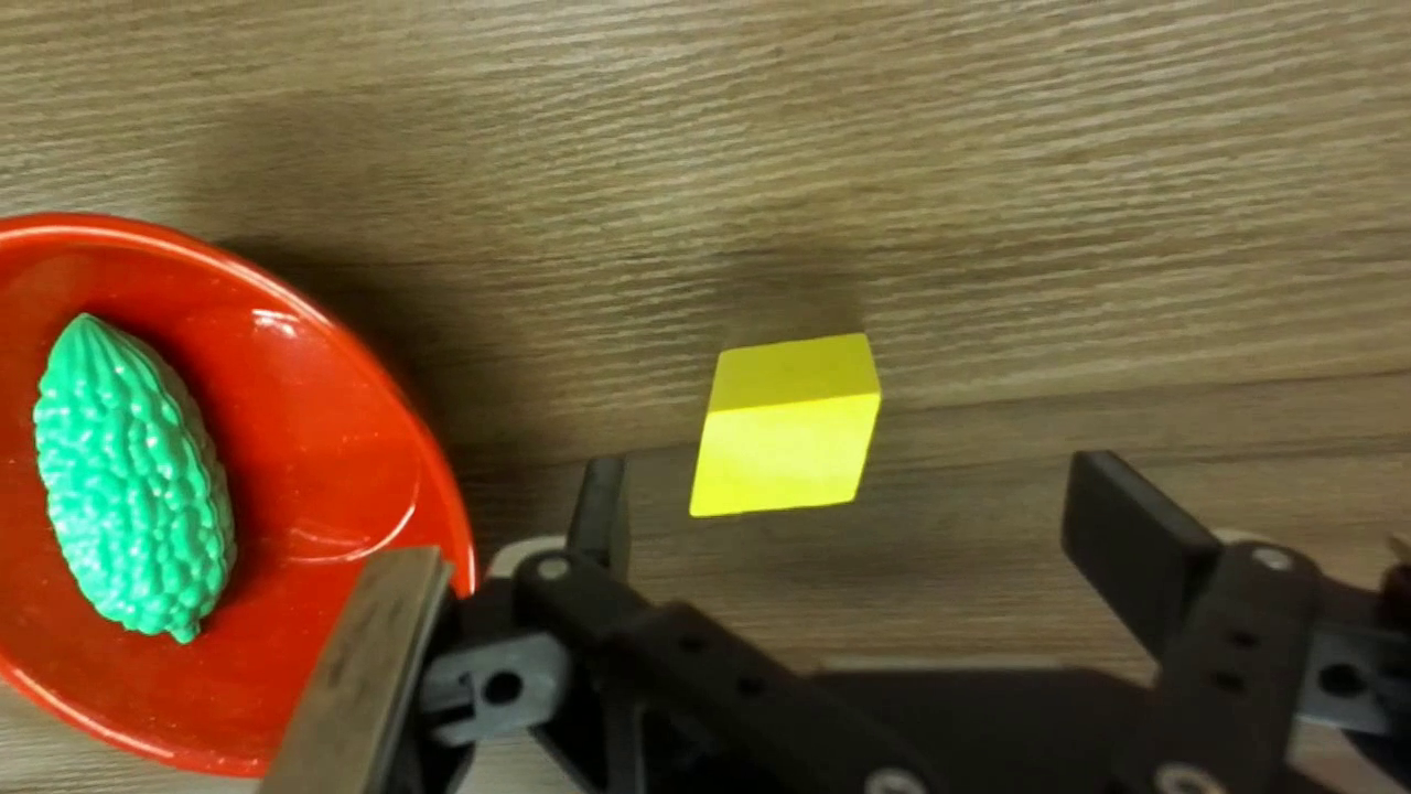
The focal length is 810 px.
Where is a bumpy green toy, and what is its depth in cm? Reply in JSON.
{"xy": [131, 486], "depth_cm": 21.1}
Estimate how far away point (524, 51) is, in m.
0.193
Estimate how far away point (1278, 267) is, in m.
0.193
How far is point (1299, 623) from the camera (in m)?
0.096
